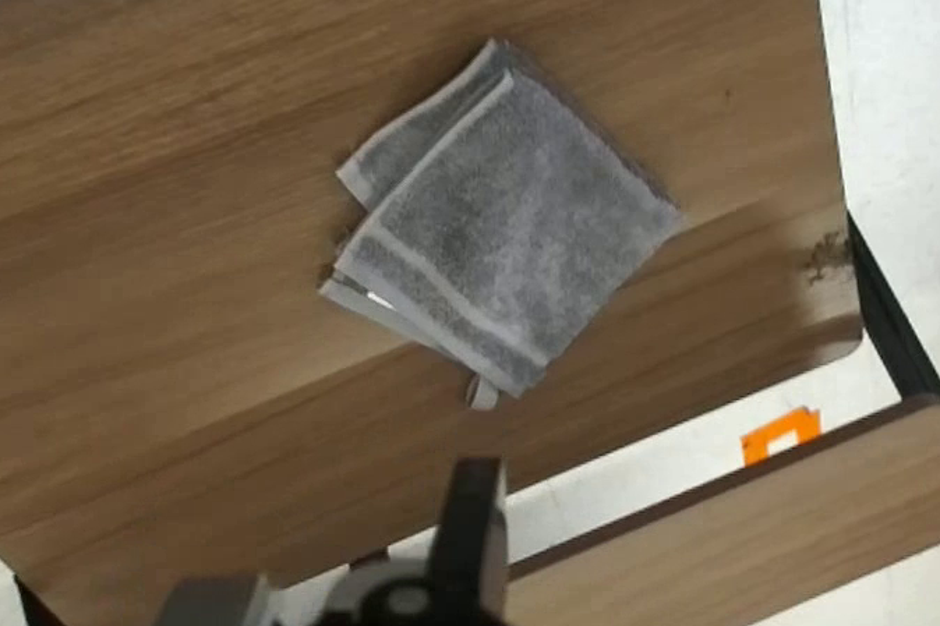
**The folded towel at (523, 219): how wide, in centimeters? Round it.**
It's about 19 centimeters across.

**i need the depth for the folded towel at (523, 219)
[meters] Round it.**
I'd estimate 0.64 meters.

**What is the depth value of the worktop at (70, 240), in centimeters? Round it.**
58 centimeters from the camera.

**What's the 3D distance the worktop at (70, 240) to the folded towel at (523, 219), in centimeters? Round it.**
roughly 26 centimeters

